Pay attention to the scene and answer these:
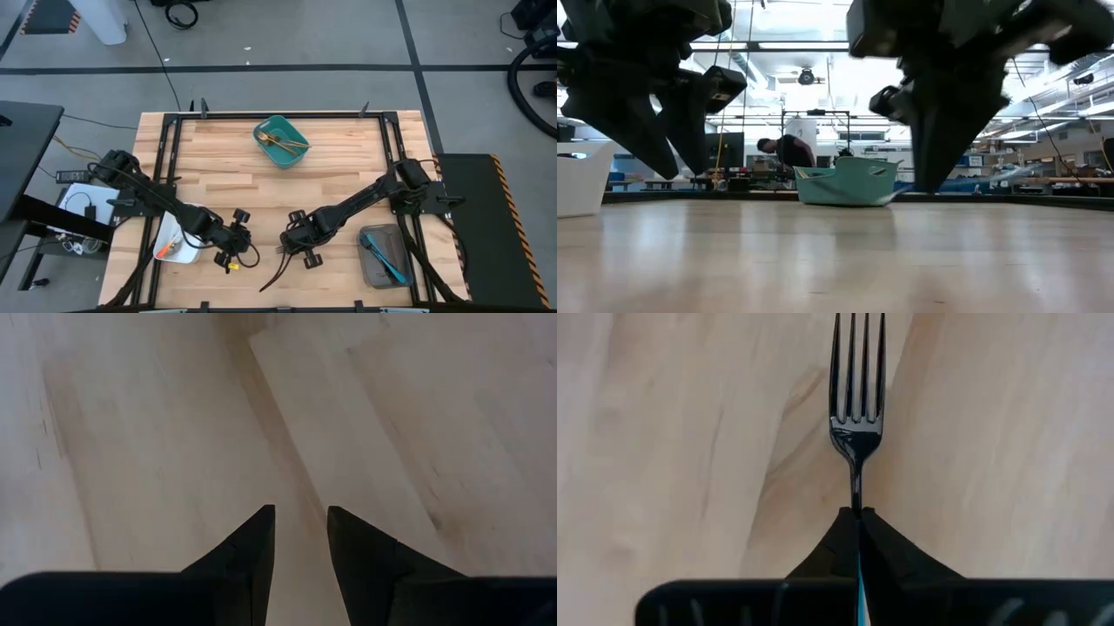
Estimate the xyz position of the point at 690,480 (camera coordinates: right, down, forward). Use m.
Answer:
(-0.069, 0.004, 0.135)

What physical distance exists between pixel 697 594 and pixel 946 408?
12.7 centimetres

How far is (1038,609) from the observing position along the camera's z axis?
0.118 ft

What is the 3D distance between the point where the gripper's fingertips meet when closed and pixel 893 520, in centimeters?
3.3

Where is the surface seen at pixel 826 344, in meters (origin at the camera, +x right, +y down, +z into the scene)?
(-0.003, -0.059, 0.130)

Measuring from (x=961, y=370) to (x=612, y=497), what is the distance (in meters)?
0.178

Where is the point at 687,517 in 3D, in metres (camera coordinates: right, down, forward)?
(-0.071, 0.023, 0.137)

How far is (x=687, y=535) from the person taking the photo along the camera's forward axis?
13.7cm

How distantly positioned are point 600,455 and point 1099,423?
0.237 meters

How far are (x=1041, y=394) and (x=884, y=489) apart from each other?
85 mm

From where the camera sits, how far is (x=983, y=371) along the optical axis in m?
0.130

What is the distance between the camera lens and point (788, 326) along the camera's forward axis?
13.0 cm

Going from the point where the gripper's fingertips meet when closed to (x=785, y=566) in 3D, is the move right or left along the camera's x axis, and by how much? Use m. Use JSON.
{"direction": "left", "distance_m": 0.034}

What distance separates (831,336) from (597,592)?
17.1 centimetres

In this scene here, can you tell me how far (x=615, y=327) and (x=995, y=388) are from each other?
18.0 cm

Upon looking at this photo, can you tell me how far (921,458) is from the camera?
5.24 inches

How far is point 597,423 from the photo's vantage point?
0.134 m

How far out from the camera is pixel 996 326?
0.421 feet

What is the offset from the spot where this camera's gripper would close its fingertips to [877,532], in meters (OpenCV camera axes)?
(0.003, 0.000, -0.026)

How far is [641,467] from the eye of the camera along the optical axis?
0.135 m

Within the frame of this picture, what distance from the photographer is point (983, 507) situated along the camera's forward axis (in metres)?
0.134

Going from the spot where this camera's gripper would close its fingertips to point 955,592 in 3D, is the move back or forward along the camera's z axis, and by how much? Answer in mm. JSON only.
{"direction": "back", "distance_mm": 70}
